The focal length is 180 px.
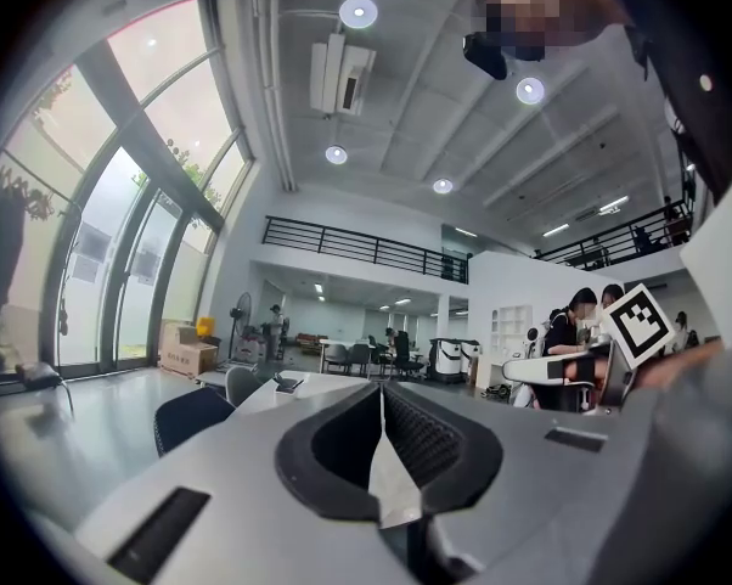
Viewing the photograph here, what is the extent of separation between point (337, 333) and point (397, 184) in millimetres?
5824

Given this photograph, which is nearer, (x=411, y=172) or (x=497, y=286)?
(x=497, y=286)

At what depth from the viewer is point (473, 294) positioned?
15.291ft

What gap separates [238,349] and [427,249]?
17.844 feet

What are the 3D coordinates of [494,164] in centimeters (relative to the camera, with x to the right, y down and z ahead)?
(374.6, -380.3, 402.8)

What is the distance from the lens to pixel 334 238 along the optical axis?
4.755m

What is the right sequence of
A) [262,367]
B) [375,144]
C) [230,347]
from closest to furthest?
[230,347]
[262,367]
[375,144]

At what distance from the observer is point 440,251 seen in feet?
17.131

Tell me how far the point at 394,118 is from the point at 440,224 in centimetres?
335.6

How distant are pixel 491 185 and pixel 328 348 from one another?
22.240ft

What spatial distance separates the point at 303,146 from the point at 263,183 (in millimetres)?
1675

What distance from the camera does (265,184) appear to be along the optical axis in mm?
3880

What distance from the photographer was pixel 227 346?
126.80 inches

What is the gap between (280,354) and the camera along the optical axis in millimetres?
5353

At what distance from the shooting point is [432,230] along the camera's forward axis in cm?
530.4

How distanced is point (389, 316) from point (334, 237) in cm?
426.2

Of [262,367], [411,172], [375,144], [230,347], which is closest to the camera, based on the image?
[230,347]

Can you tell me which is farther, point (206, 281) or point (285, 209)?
point (285, 209)

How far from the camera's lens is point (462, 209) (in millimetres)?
5557

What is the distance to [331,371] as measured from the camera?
13.506 ft

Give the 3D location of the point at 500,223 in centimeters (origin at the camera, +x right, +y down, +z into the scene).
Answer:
(516.5, -269.3, 580.8)

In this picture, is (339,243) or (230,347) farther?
(339,243)

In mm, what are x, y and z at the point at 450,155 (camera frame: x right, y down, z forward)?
(2351, -3923, 4159)
